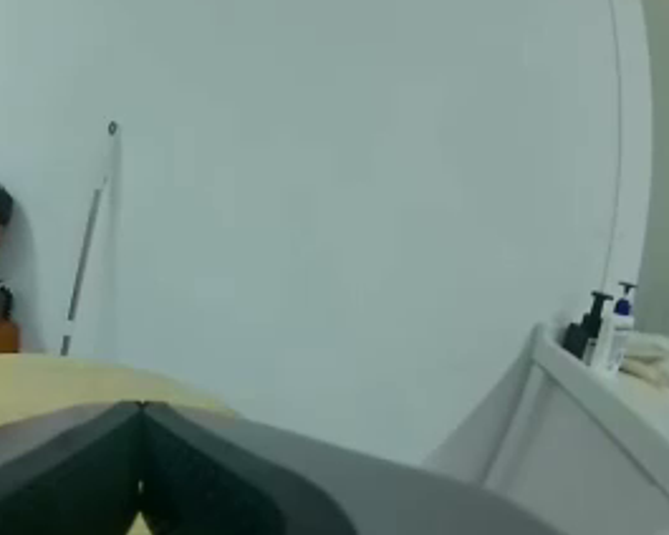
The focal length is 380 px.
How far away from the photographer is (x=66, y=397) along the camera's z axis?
0.40 metres

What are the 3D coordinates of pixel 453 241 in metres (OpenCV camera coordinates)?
(0.231, -0.048, 0.799)

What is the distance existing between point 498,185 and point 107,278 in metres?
0.88

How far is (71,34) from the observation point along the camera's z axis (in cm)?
70.0

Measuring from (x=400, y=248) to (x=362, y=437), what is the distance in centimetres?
41.4

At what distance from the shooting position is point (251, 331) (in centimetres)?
82.9

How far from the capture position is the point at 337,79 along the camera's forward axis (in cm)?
74.5

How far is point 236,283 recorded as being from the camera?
0.81 metres

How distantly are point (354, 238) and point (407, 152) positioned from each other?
0.20m

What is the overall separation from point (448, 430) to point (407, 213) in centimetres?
46.3

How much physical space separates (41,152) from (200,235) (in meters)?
0.51

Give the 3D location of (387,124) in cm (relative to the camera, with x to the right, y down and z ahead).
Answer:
(11.4, -27.1, 76.2)

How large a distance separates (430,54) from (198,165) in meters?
0.53

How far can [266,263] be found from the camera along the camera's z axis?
2.638ft

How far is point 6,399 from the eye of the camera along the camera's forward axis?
0.34 metres

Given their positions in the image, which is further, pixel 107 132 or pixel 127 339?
pixel 127 339

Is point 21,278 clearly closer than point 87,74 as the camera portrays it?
No

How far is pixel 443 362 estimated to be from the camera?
0.84 metres

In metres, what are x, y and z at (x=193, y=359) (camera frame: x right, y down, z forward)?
(-0.309, 0.220, 0.841)

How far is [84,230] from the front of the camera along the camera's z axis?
790 mm
